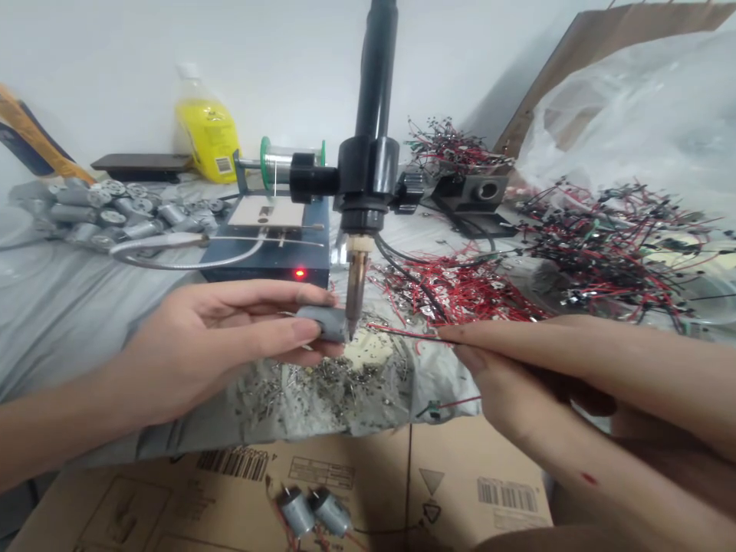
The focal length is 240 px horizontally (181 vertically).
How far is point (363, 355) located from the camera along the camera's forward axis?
21.8 cm

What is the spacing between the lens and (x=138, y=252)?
247 mm

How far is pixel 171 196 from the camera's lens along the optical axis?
0.343 m

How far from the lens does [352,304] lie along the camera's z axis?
4.63 inches

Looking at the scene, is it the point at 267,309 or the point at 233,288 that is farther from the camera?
the point at 267,309

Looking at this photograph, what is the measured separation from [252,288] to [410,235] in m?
0.285

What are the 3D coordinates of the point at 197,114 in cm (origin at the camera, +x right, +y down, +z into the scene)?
(-25.1, -32.0, 31.8)

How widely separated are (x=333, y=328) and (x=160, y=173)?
53.4cm

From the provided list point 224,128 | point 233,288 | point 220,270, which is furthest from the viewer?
point 224,128

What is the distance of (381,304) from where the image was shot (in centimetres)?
26.2

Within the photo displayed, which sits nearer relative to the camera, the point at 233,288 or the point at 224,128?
the point at 233,288

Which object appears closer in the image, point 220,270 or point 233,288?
point 233,288

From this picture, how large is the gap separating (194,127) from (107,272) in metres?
0.310

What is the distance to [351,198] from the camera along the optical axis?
0.346ft

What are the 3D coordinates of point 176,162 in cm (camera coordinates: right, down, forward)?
(-34.8, -27.5, 38.5)

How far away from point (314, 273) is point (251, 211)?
0.325ft

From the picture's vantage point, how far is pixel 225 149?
1.204 feet

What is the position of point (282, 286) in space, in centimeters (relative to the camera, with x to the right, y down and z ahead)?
(-4.9, 0.8, 13.2)

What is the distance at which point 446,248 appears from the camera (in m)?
0.356

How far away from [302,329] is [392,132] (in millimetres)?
550

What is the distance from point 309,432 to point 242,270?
169mm

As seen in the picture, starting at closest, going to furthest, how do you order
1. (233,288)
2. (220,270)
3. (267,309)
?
(233,288) → (267,309) → (220,270)

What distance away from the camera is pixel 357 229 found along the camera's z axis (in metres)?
0.111
